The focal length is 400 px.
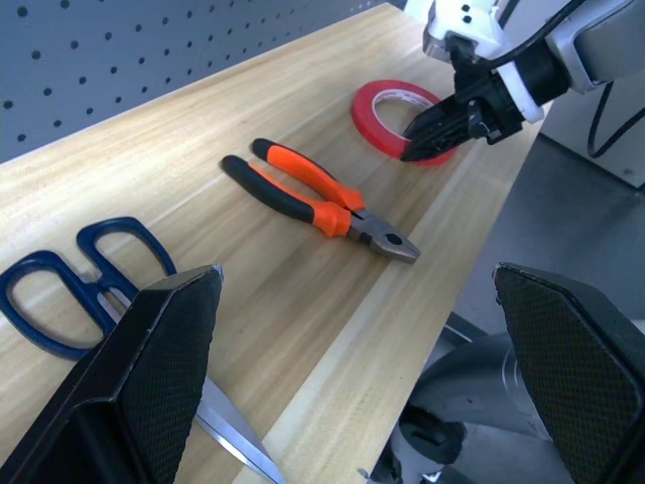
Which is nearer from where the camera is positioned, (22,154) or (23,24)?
(23,24)

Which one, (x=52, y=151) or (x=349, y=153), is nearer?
(x=52, y=151)

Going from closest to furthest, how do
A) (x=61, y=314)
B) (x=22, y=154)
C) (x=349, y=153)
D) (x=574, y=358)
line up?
(x=574, y=358) < (x=61, y=314) < (x=22, y=154) < (x=349, y=153)

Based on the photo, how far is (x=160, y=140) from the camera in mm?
314

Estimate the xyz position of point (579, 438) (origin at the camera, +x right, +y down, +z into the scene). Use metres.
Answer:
(0.045, 0.034, 0.069)

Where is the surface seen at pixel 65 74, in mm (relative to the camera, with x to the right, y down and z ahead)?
(-173, -115, 266)

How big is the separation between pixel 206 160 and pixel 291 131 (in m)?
0.089

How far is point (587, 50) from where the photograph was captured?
0.256 metres

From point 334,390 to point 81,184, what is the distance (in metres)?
0.216

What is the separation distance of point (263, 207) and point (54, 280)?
0.141m

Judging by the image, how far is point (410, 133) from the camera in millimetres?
369

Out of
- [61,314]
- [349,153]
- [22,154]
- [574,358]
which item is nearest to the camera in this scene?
[574,358]

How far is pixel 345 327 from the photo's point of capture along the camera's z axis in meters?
0.259

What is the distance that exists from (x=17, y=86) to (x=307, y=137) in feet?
0.700

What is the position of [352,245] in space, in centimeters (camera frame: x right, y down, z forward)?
(2.2, 0.1, 30.0)

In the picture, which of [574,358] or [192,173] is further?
[192,173]

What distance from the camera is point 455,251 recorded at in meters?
0.325

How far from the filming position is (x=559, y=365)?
0.248 feet

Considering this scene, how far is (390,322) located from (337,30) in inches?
16.30

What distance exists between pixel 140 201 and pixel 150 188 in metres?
0.014

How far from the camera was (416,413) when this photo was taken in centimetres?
49.9

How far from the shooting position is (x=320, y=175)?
0.998ft

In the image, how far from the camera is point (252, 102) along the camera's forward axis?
375mm
